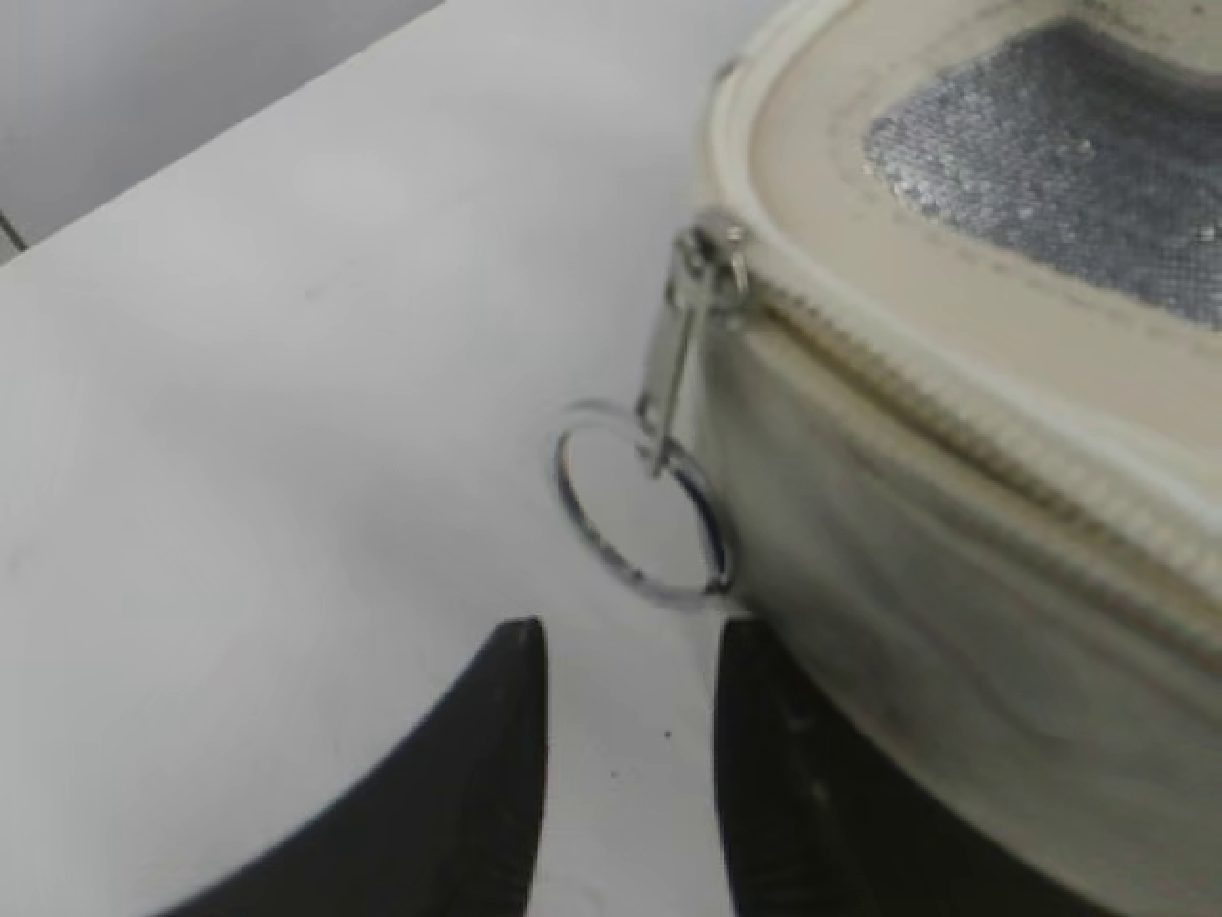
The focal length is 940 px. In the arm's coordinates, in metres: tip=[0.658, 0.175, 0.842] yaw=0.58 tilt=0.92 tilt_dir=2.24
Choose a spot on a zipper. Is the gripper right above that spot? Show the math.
Zipper: at (917, 402)
Where the gripper would land: (673, 823)
Error right in the image ≈ 0.030 m
Error up in the image ≈ 0.013 m
Image right, in the arm's axes = (cos(yaw), sin(yaw)) = (cos(0.58), sin(0.58)) = (0.836, 0.548)
Image up, in the arm's axes = (-sin(yaw), cos(yaw)) = (-0.548, 0.836)
Move = error right · image right + error up · image up = 0.030 · (0.836, 0.548) + 0.013 · (-0.548, 0.836) = (0.018, 0.027) m
Goal = tip + move = (0.658, 0.175) + (0.018, 0.027) = (0.676, 0.202) m
Length of the move = √(0.018² + 0.027²) = 0.032 m
Lined up (within 0.02 m)? 0.032 ≥ 0.02, so no
